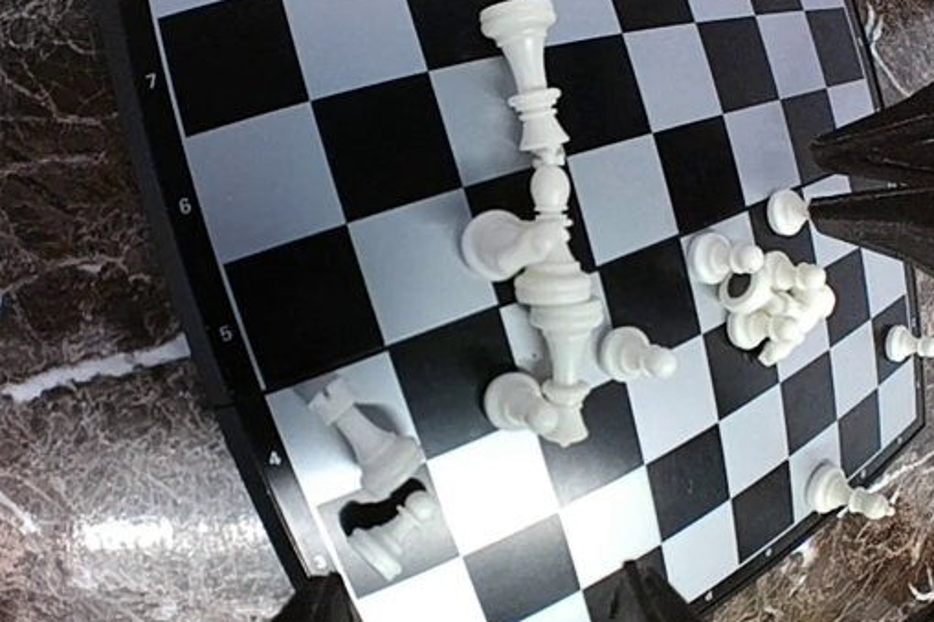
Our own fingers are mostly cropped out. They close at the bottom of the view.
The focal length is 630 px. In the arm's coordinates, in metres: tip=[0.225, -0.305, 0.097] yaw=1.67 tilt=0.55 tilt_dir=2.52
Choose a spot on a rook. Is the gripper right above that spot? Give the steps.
Rook: pixel (358, 441)
Spot straight below the gripper: (399, 498)
Error right in the image ~ -0.008 m
Error up in the image ~ 0.013 m
Image right, in the arm's axes = (cos(yaw), sin(yaw)) = (cos(1.67), sin(1.67)) = (-0.099, 0.995)
Image up, in the arm's axes = (-sin(yaw), cos(yaw)) = (-0.995, -0.099)
Move = error right * image right + error up * image up = -0.008 * (-0.099, 0.995) + 0.013 * (-0.995, -0.099) = (-0.012, -0.009) m
New position = tip + move = (0.225, -0.305) + (-0.012, -0.009) = (0.213, -0.314) m
Distance to move = sqrt((-0.012)**2 + (-0.009)**2) = 0.015 m
Lined up (within 0.02 m)? 0.015 < 0.02, so yes
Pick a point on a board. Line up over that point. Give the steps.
Board: pixel (338, 138)
Spot straight below the gripper: (399, 498)
Error right in the image ~ -0.010 m
Error up in the image ~ 0.085 m
Image right, in the arm's axes = (cos(yaw), sin(yaw)) = (cos(1.67), sin(1.67)) = (-0.099, 0.995)
Image up, in the arm's axes = (-sin(yaw), cos(yaw)) = (-0.995, -0.099)
Move = error right * image right + error up * image up = -0.010 * (-0.099, 0.995) + 0.085 * (-0.995, -0.099) = (-0.084, -0.018) m
New position = tip + move = (0.225, -0.305) + (-0.084, -0.018) = (0.141, -0.323) m
Distance to move = sqrt((-0.084)**2 + (-0.018)**2) = 0.086 m
Lined up before the move (within 0.02 m)? 0.086 >= 0.02, so no
